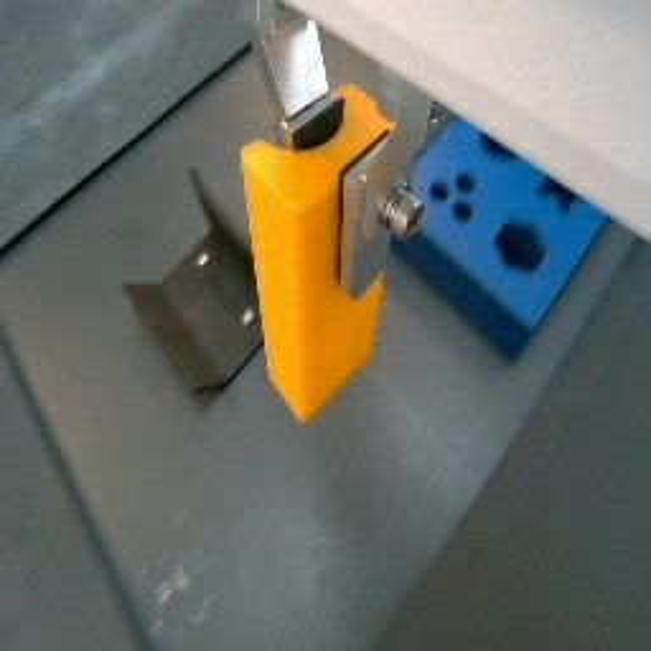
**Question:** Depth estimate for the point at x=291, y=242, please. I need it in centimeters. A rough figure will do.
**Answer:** Roughly 13 cm

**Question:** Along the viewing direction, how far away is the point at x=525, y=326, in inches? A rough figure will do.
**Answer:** Roughly 13 in

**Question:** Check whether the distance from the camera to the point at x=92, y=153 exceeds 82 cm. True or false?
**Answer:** False

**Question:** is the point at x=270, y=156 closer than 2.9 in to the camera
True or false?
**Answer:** False

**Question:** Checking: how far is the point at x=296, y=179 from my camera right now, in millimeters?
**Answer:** Roughly 128 mm

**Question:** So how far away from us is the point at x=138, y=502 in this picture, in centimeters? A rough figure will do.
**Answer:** Roughly 34 cm

